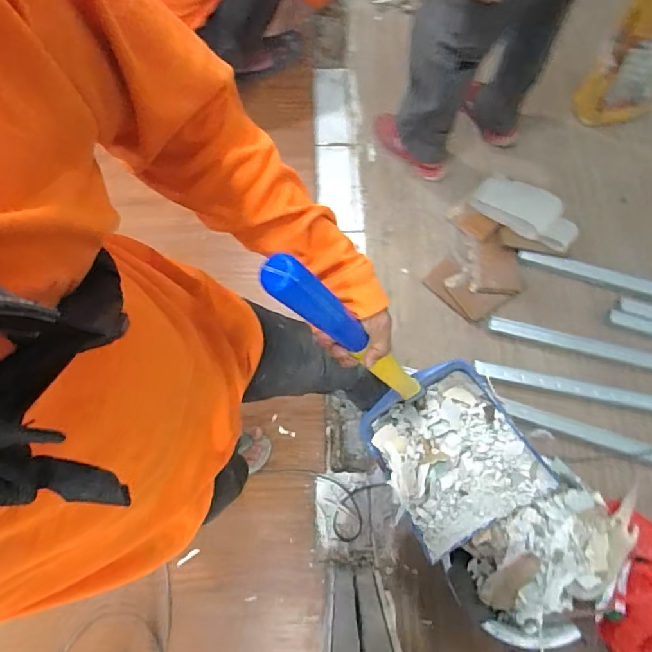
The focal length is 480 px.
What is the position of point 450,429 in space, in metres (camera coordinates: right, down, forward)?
(0.214, 0.177, 0.821)

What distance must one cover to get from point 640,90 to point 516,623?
1453mm

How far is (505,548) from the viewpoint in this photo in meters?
1.00

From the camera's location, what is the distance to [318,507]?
3.963ft

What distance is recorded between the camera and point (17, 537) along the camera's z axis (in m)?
0.26

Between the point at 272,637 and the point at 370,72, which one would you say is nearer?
the point at 272,637

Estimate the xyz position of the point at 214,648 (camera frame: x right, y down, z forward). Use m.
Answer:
(-0.250, 0.727, 1.122)

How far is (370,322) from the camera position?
0.46 metres

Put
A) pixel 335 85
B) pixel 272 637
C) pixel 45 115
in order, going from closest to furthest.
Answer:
pixel 45 115 < pixel 272 637 < pixel 335 85

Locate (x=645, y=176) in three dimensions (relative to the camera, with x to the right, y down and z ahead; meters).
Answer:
(1.021, -0.476, 1.480)

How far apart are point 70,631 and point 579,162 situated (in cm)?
180.6

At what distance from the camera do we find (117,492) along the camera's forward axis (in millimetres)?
222

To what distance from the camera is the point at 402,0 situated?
1.63m

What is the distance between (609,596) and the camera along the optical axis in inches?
39.01

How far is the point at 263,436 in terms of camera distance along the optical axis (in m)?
1.24

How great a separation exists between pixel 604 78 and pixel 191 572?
1.73 m

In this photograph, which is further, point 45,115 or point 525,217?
point 525,217

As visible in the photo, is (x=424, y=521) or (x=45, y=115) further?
(x=424, y=521)

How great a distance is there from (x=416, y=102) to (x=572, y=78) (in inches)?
23.57

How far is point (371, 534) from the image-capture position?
118.7 centimetres

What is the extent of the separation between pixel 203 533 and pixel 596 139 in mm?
1580

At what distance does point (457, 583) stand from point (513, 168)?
1.16m

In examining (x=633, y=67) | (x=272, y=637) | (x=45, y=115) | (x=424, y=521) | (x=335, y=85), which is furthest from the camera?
(x=335, y=85)
